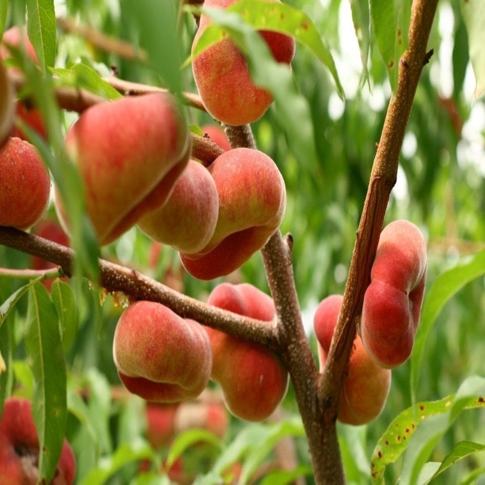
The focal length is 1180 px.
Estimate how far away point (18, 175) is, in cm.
62.4
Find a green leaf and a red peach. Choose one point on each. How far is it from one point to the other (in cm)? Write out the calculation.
Green leaf: at (268, 80), depth ≈ 44.9 cm
Red peach: at (127, 159), depth ≈ 48.2 cm
Difference across the image ≈ 6.3 cm
Depth difference = 48.2 − 44.9 = 3.3 cm
Distance = √(difference across the image² + depth difference²) = √(6.3² + 3.3²) = 7.1 cm
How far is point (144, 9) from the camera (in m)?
0.439
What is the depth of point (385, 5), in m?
0.569
